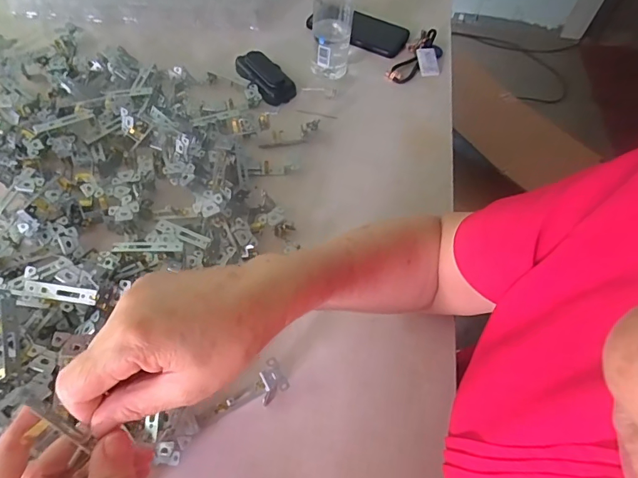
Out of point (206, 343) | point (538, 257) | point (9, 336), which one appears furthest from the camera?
point (9, 336)

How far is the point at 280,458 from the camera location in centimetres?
38.4

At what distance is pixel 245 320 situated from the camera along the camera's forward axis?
252 mm

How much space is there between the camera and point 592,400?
0.776 feet

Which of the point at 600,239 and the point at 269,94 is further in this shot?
the point at 269,94

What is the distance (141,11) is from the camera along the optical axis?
69.7cm

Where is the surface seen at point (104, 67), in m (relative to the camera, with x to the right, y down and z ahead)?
(-0.321, -0.257, 0.632)

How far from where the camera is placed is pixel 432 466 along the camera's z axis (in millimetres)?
384

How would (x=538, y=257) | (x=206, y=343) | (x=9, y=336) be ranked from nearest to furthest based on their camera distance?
(x=206, y=343) → (x=538, y=257) → (x=9, y=336)

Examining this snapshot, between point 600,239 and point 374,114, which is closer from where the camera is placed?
point 600,239

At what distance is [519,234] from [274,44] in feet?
1.78

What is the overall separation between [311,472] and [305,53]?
1.937ft

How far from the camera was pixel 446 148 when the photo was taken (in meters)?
0.61

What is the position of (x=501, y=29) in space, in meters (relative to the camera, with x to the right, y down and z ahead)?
(0.961, -1.102, 2.229)

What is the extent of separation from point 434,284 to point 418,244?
0.169 ft

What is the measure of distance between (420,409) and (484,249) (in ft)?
0.58

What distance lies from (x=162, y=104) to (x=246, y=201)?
0.21 meters

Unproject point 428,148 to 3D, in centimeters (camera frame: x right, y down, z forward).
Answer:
(15.8, -13.1, 61.2)

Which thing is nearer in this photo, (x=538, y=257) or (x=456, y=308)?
(x=538, y=257)

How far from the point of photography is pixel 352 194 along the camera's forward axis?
55.6 cm

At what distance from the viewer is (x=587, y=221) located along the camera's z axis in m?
0.26

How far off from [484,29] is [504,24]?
130 mm

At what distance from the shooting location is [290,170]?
1.826ft
